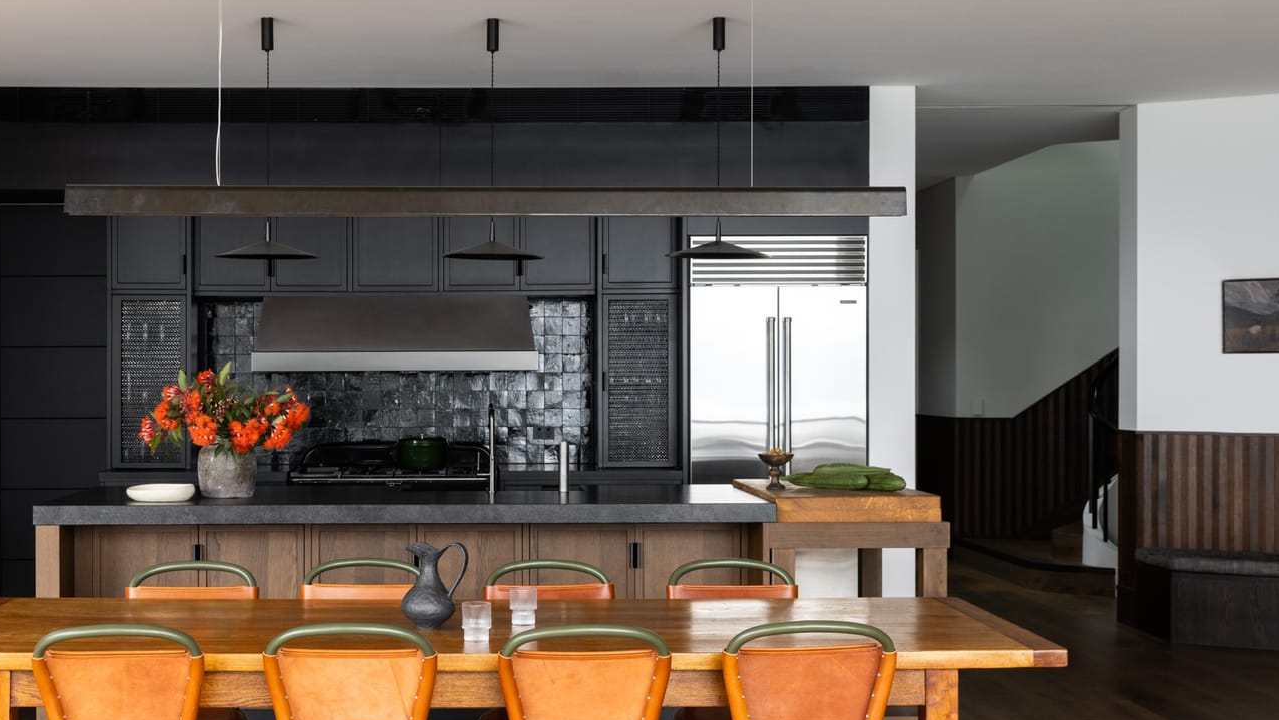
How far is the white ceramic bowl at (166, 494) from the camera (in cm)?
519.1
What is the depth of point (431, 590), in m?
3.418
